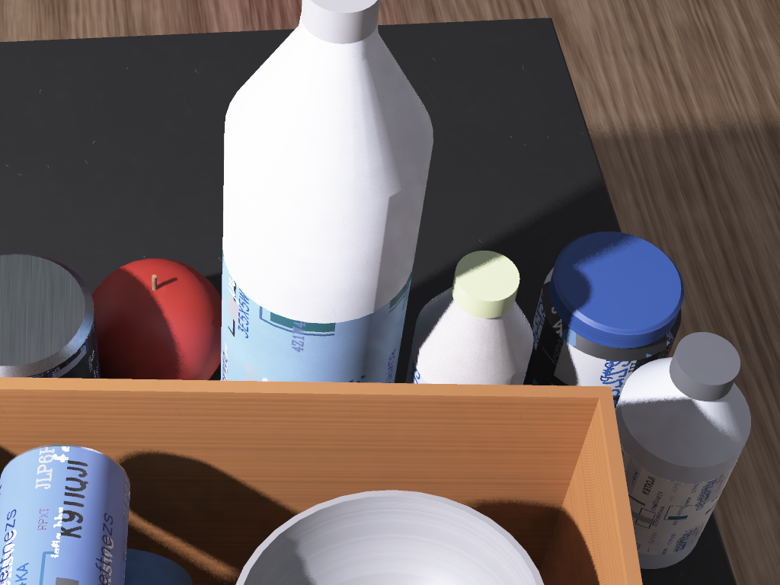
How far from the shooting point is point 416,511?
672 mm

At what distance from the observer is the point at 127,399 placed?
0.661 m

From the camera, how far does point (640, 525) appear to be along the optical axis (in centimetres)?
79.1

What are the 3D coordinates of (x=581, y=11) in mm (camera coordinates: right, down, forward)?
(248, -365, 2068)

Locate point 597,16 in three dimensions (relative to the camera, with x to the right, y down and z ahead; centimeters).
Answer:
(26.9, -35.7, 206.4)

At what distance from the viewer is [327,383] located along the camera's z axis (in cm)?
66.7

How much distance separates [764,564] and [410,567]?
0.985 m

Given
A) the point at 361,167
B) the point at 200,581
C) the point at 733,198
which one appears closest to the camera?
the point at 361,167

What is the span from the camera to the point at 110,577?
24.17 inches

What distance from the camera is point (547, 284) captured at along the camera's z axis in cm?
81.3

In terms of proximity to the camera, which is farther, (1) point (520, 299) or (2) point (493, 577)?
(1) point (520, 299)

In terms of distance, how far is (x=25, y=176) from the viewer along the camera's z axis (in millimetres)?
947

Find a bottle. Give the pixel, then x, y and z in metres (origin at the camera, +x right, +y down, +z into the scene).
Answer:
[322, 204], at (-0.027, -0.035, 0.644)

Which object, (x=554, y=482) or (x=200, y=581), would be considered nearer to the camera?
(x=554, y=482)

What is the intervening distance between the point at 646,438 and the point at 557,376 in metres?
0.081

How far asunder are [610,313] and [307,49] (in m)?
0.237

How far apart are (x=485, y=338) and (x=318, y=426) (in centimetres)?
10.4

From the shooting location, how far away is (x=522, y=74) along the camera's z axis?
1040 millimetres
